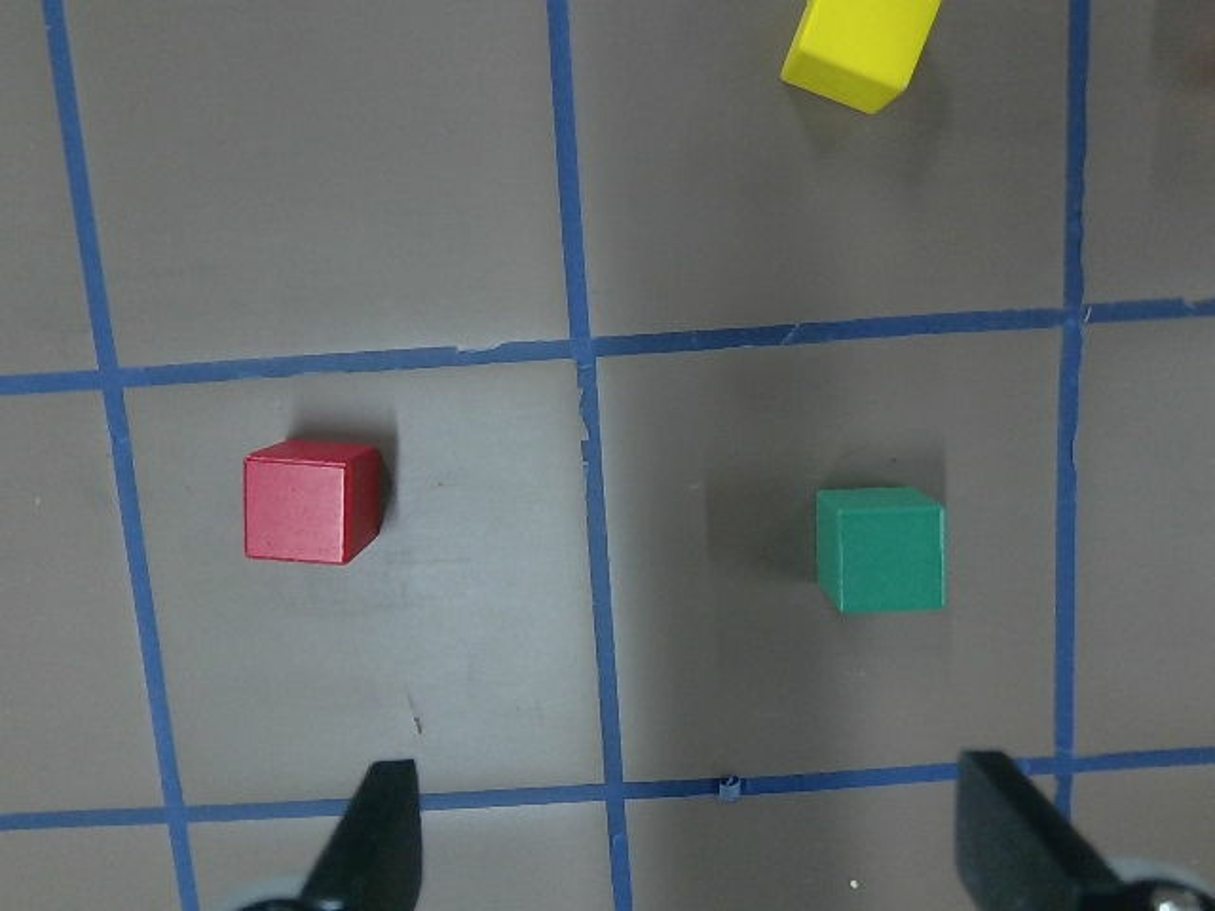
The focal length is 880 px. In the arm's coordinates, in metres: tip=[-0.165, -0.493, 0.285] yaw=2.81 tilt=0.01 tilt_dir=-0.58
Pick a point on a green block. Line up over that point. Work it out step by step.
Green block: pixel (879, 532)
Going straight down, the gripper lands at: (645, 507)
Gap right in the picture ≈ 0.107 m
Gap up in the picture ≈ -0.006 m
Picture right, in the arm's axes = (cos(yaw), sin(yaw)) = (cos(2.81), sin(2.81)) = (-0.946, 0.326)
Picture up, in the arm's axes = (-sin(yaw), cos(yaw)) = (-0.326, -0.946)
Move = gap right × picture right + gap up × picture up = 0.107 × (-0.946, 0.326) + (-0.006) × (-0.326, -0.946) = (-0.099, 0.041) m
Target = tip + move = (-0.165, -0.493) + (-0.099, 0.041) = (-0.264, -0.452) m
Length of the move = √((-0.099)² + 0.041²) = 0.107 m
Lined up before moving (within 0.02 m)? 0.107 ≥ 0.02, so no
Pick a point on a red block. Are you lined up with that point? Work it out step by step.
Red block: pixel (314, 494)
Going straight down, the gripper lands at: (645, 507)
Gap right in the picture ≈ -0.152 m
Gap up in the picture ≈ 0.017 m
Picture right, in the arm's axes = (cos(yaw), sin(yaw)) = (cos(2.81), sin(2.81)) = (-0.946, 0.326)
Picture up, in the arm's axes = (-sin(yaw), cos(yaw)) = (-0.326, -0.946)
Move = gap right × picture right + gap up × picture up = -0.152 × (-0.946, 0.326) + 0.017 × (-0.326, -0.946) = (0.138, -0.066) m
Target = tip + move = (-0.165, -0.493) + (0.138, -0.066) = (-0.027, -0.559) m
Length of the move = √(0.138² + (-0.066)²) = 0.153 m
Lined up (within 0.02 m)? 0.153 ≥ 0.02, so no
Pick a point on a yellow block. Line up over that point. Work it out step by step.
Yellow block: pixel (855, 55)
Going straight down, the gripper lands at: (645, 507)
Gap right in the picture ≈ 0.091 m
Gap up in the picture ≈ 0.200 m
Picture right, in the arm's axes = (cos(yaw), sin(yaw)) = (cos(2.81), sin(2.81)) = (-0.946, 0.326)
Picture up, in the arm's axes = (-sin(yaw), cos(yaw)) = (-0.326, -0.946)
Move = gap right × picture right + gap up × picture up = 0.091 × (-0.946, 0.326) + 0.200 × (-0.326, -0.946) = (-0.151, -0.160) m
Target = tip + move = (-0.165, -0.493) + (-0.151, -0.160) = (-0.316, -0.653) m
Length of the move = √((-0.151)² + (-0.160)²) = 0.220 m
Lined up before moving (within 0.02 m)? 0.220 ≥ 0.02, so no
